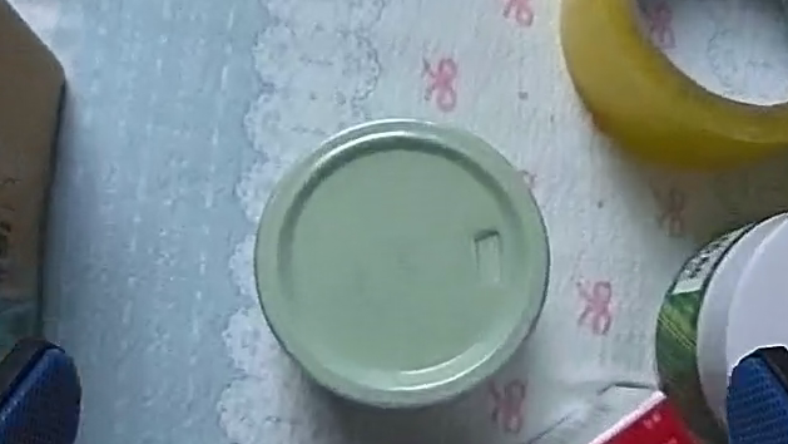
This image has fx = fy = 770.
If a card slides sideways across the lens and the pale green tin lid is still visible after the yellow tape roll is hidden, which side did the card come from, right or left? right
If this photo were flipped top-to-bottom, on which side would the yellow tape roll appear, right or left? right
